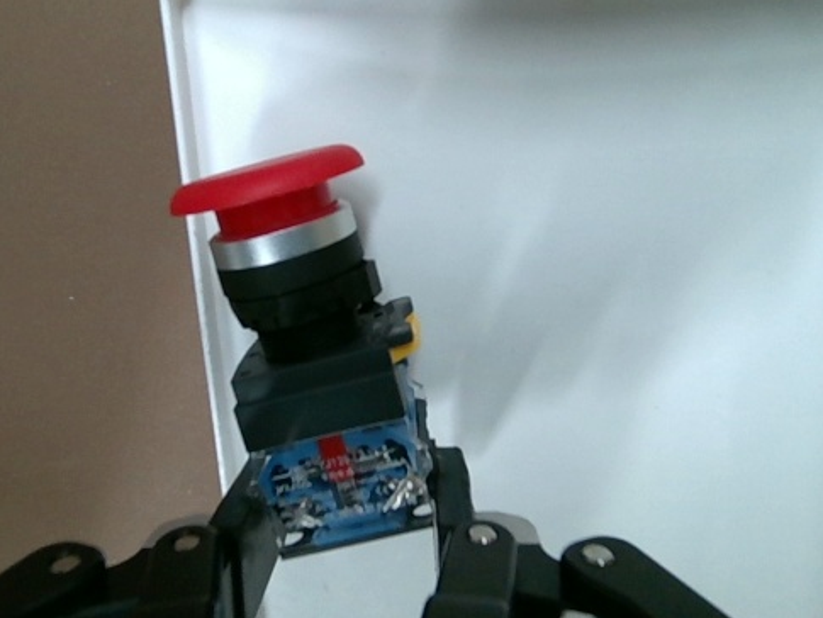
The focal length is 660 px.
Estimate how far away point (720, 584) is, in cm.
25.5
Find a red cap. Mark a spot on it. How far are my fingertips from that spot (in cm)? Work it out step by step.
Where the fingertips would meet: at (354, 483), depth ≈ 16.4 cm
Red cap: at (268, 185), depth ≈ 12.1 cm
Forward = object depth - fingertip depth = 12.1 - 16.4 = -4.3 cm
Right of the fingertips ≈ -1.3 cm
Down from the fingertips ≈ -7.0 cm
Total distance = √(forward² + right² + down²) = √((-4.3)² + (-1.3)² + (-7.0)²) = 8.3 cm
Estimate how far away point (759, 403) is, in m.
0.233
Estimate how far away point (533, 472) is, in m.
0.242
